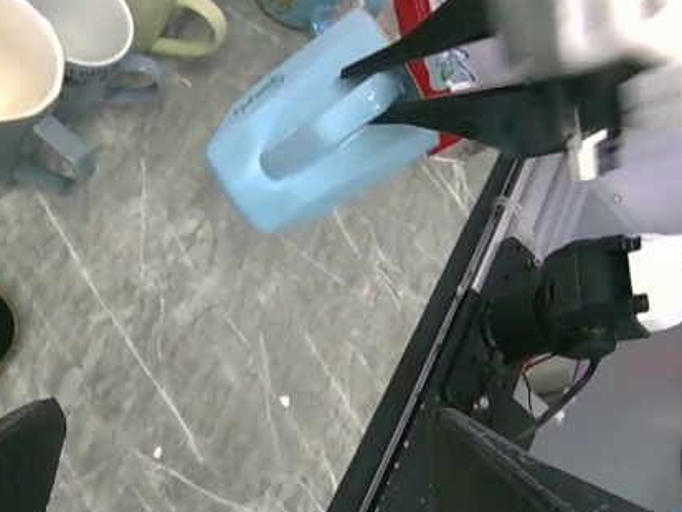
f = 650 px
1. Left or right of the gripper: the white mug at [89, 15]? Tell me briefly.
Hmm, left.
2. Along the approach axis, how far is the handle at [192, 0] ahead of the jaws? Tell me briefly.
The handle at [192, 0] is 373 mm ahead.
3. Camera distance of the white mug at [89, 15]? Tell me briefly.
Looks like 402 mm.
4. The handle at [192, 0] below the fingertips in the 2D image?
No.
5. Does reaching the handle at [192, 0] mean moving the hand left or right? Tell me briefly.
Pretty sure it's left.
